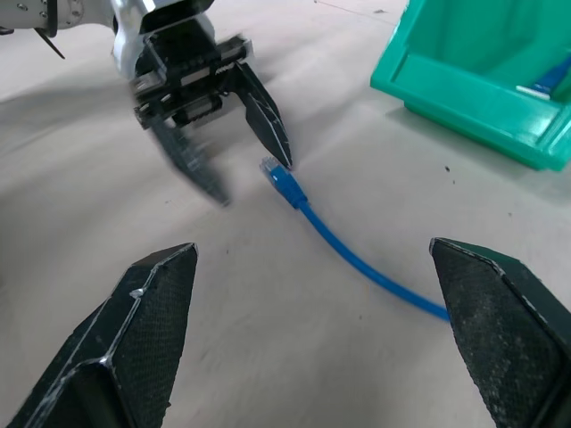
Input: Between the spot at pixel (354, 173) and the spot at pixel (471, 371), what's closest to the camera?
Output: The spot at pixel (471, 371) sits closer.
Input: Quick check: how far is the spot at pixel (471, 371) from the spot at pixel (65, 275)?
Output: My estimate is 185 millimeters.
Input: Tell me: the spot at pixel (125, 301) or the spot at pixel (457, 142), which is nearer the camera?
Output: The spot at pixel (125, 301), it seems.
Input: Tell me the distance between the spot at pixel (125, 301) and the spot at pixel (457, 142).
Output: My estimate is 202 millimeters.
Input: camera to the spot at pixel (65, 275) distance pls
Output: I'd estimate 181 millimeters.
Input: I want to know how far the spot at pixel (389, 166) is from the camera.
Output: The depth is 201 millimeters.
